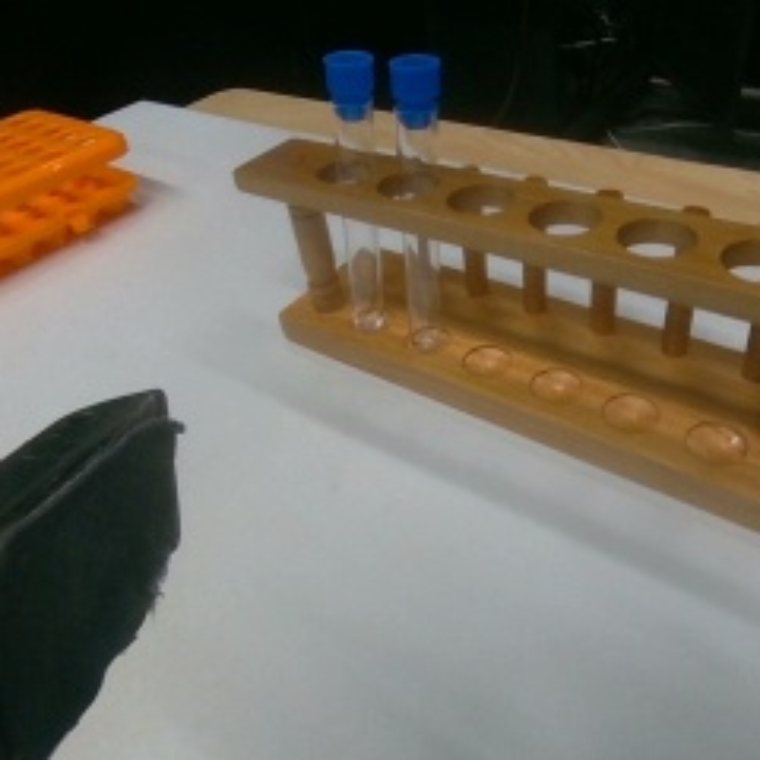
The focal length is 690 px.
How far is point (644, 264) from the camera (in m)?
0.189
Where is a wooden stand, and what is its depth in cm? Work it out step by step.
Location: (723, 425)
Edge pixels: (551, 443), (610, 190)
Apparent span = sqrt((610 - 551)^2 + (443 - 190)^2) = 260 px
Actual span: about 9.0 cm
Distance = focal length * actual span / apparent span = 690 * 9.0 / 260 = 23.9 cm
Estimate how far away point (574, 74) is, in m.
1.713
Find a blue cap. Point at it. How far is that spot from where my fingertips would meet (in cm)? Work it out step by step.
Where the fingertips would meet: at (493, 419), depth: about 11.2 cm
Blue cap: at (413, 71), depth: about 21.3 cm
Ahead = object depth - fingertip depth = 21.3 - 11.2 = 10.1 cm
Right of the fingertips: about -1.7 cm
Down from the fingertips: about -10.2 cm
Total distance = sqrt(ahead^2 + right^2 + down^2) = sqrt(10.1^2 + (-1.7)^2 + (-10.2)^2) = 14.5 cm
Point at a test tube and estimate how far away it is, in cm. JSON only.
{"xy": [349, 64], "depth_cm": 22.6}
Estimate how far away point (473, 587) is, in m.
0.216
